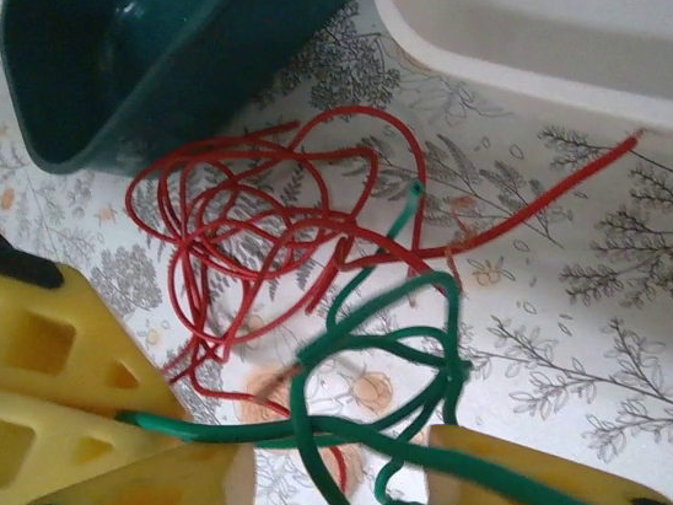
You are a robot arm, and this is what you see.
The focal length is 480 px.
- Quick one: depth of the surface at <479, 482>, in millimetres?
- 67 millimetres.
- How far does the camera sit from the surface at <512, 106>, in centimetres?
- 18.9 centimetres.
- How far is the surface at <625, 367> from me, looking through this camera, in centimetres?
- 16.0 centimetres.
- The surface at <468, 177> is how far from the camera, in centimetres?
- 19.6 centimetres.
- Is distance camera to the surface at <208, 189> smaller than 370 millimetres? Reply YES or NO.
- YES.
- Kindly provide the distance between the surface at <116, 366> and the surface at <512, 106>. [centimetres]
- 16.8 centimetres.
